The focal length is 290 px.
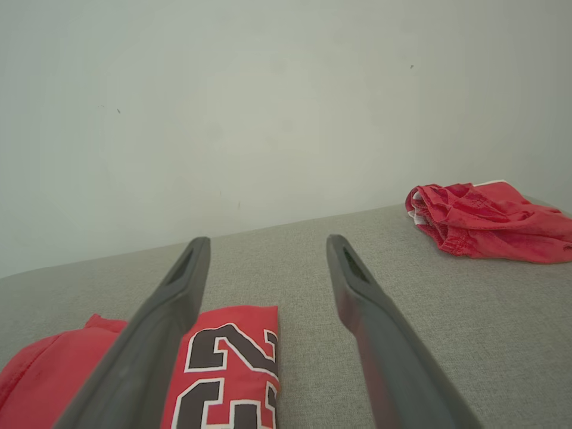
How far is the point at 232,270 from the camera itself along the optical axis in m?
0.37

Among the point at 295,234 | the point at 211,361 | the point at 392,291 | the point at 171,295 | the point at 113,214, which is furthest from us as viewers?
the point at 113,214

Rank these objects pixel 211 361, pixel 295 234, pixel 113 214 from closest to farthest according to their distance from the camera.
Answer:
pixel 211 361 < pixel 295 234 < pixel 113 214

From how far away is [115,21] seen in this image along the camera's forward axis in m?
0.55

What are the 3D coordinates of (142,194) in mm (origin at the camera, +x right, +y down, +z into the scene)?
(-323, -45, 652)

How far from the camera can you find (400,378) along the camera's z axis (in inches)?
2.29

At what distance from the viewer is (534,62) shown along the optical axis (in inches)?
21.48

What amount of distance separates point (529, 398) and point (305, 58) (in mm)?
570

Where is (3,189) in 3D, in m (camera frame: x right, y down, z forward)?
(-0.663, -0.061, 0.656)

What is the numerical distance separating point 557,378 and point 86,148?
0.79 meters

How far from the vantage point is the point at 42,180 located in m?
0.65

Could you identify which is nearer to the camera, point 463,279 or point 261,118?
point 463,279

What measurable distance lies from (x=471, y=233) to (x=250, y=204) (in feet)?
1.46

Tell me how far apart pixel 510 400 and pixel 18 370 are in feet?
1.15

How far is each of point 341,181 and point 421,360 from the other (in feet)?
1.92

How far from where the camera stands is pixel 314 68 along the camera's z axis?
563 millimetres

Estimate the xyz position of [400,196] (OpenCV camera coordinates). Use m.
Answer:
(0.244, -0.037, 0.638)

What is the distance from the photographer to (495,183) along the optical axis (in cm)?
41.2

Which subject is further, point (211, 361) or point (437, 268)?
point (437, 268)

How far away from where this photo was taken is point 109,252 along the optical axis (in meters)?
0.70

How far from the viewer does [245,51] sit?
1.827 ft

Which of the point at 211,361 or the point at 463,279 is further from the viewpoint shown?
the point at 463,279
